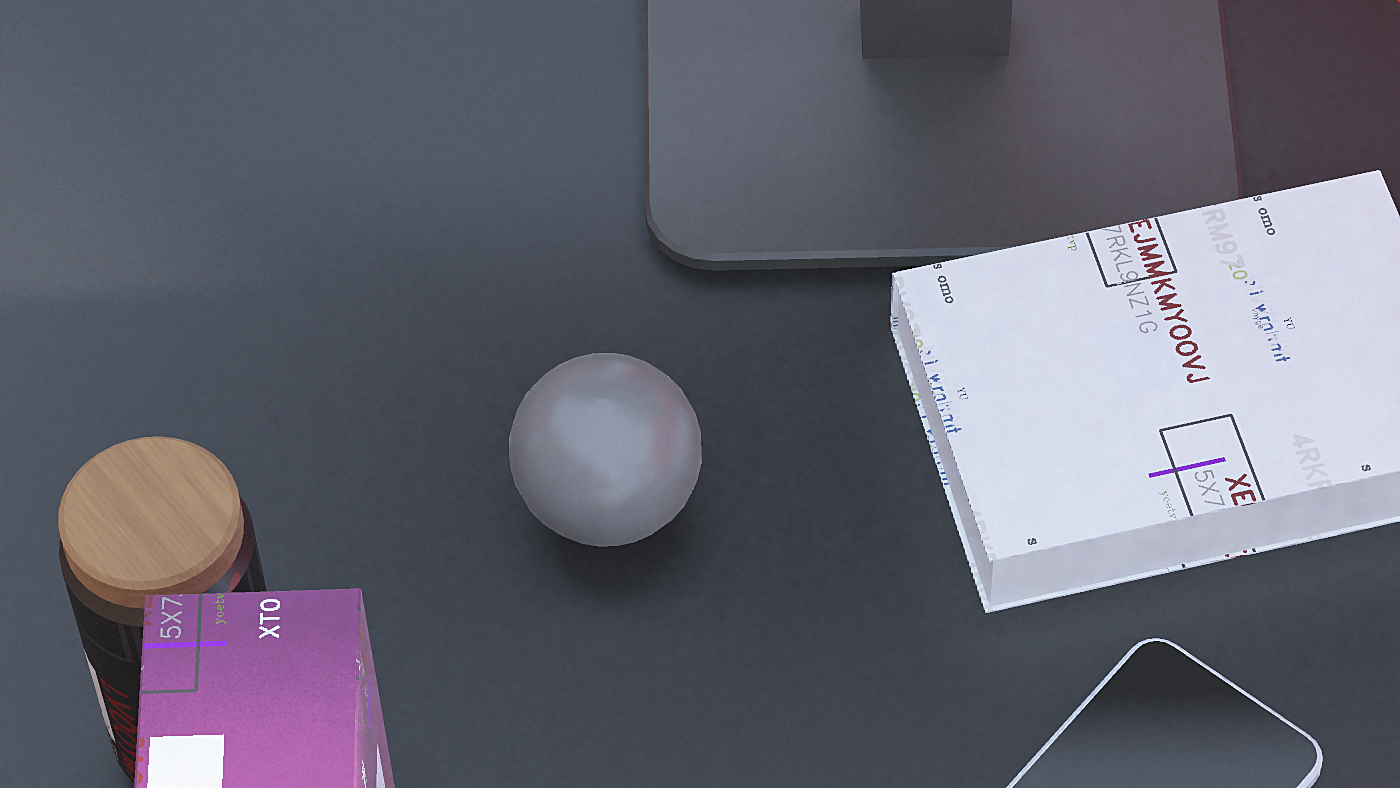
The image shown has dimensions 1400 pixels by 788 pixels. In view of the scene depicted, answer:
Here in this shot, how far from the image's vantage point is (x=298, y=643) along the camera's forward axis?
1198 millimetres

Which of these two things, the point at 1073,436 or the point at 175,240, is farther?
the point at 175,240

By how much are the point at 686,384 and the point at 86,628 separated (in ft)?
0.88

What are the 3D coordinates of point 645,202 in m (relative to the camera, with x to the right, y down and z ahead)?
(-0.020, -0.070, 1.490)

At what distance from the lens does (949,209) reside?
1483 mm

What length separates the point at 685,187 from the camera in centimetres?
149.1

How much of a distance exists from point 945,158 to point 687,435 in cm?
17.9

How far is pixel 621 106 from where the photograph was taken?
60.06 inches

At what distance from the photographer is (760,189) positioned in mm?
1490

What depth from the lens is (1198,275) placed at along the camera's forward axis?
143.4 cm

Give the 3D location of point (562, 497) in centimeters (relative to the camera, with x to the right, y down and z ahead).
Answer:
(-4.7, 3.5, 137.4)

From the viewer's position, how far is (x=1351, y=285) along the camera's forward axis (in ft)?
4.69

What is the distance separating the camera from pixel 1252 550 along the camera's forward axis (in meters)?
1.41

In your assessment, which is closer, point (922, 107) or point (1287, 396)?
point (1287, 396)

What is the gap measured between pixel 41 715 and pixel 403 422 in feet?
0.55

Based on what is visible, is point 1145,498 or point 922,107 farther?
point 922,107

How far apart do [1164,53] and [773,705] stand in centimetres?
31.2
